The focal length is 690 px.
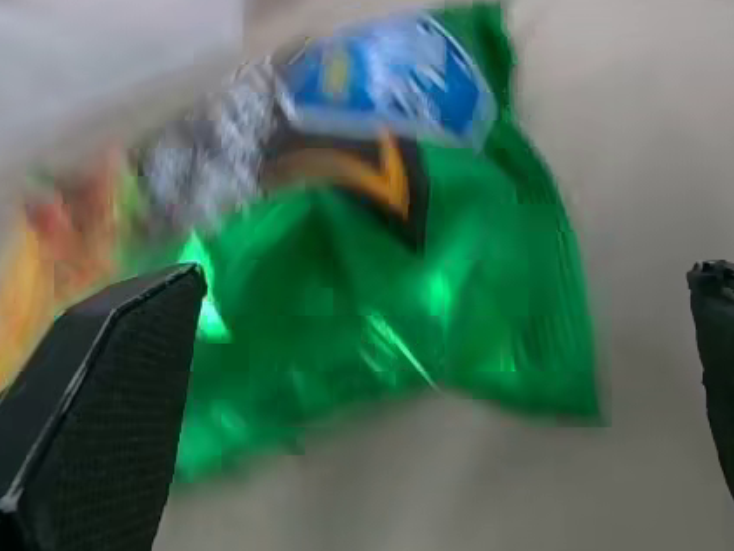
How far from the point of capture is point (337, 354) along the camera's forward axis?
0.455ft

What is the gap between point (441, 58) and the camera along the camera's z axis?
16.4 centimetres

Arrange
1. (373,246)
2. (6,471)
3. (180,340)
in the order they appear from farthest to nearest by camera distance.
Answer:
1. (373,246)
2. (180,340)
3. (6,471)

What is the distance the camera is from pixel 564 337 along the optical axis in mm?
130

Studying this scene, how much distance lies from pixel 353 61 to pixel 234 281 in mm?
63

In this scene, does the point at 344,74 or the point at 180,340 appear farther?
the point at 344,74

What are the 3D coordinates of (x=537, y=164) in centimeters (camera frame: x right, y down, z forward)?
(4.0, -2.6, 15.8)

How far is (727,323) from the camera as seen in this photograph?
0.290ft

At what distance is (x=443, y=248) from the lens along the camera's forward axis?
13.1 cm

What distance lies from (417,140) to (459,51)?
0.04 meters

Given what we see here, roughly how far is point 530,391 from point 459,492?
0.03 m

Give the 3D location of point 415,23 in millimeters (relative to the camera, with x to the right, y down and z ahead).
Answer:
(12, -64, 171)

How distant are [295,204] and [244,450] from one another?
0.05 meters

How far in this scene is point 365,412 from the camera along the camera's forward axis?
0.16 meters

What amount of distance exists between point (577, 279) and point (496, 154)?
35 mm

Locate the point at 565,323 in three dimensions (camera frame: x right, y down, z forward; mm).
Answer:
(38, 9, 131)

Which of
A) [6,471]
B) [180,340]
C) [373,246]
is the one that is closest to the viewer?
[6,471]

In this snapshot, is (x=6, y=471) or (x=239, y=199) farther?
(x=239, y=199)

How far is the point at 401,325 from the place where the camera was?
0.427 feet

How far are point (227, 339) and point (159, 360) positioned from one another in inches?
1.96

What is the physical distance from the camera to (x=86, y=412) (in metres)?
0.07

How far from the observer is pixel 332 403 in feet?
0.46

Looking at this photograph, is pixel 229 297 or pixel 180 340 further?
pixel 229 297
